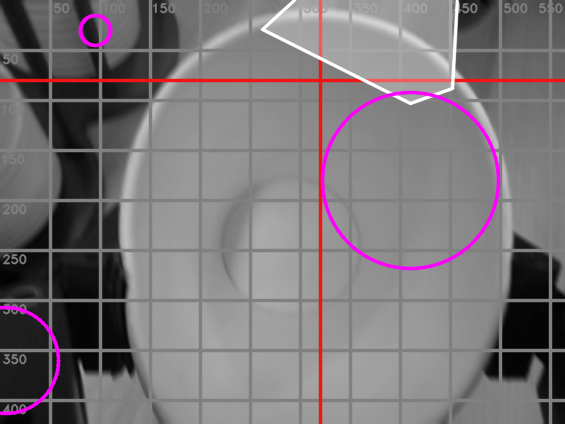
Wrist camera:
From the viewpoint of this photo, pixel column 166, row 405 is 6.5 cm away.
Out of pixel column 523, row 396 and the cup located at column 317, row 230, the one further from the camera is pixel column 523, row 396.
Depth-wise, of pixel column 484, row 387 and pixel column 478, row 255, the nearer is pixel column 478, row 255.
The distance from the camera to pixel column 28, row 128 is 12.9 cm.
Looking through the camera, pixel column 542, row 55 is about 30.2 cm away.
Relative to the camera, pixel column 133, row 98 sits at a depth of 19.2 cm.
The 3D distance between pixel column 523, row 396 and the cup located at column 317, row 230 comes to 15.2 cm.
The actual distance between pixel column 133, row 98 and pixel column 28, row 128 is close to 7.1 cm.
